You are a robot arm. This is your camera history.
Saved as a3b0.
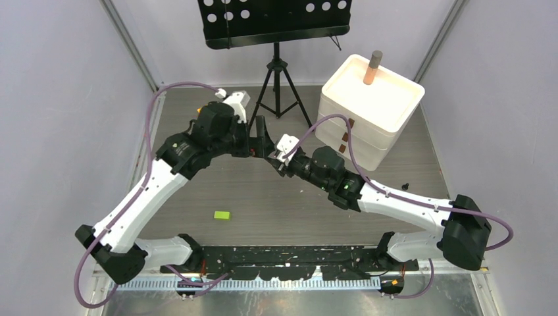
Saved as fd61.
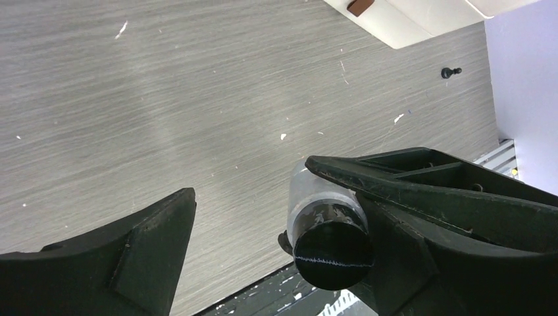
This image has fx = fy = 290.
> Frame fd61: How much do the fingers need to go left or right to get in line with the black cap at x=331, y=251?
Right: 2.1 centimetres
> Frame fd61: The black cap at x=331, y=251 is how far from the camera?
10.2 centimetres
